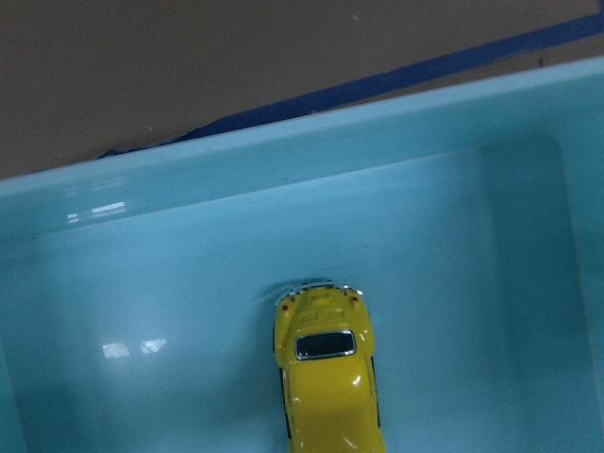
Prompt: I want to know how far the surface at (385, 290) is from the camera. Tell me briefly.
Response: Approximately 0.224 m.

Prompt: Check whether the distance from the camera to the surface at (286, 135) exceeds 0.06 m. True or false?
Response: True.

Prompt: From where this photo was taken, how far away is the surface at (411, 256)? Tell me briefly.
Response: Maybe 0.222 m.

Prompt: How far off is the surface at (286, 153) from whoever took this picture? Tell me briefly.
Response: About 0.143 m.

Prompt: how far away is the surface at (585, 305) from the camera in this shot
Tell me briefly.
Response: Roughly 0.221 m from the viewpoint.

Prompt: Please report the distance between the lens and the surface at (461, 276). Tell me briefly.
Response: The surface at (461, 276) sits about 0.222 m away.

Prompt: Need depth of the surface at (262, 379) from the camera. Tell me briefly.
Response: Roughly 0.227 m.

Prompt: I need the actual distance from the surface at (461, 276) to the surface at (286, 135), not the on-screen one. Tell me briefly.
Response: I get 0.142 m.

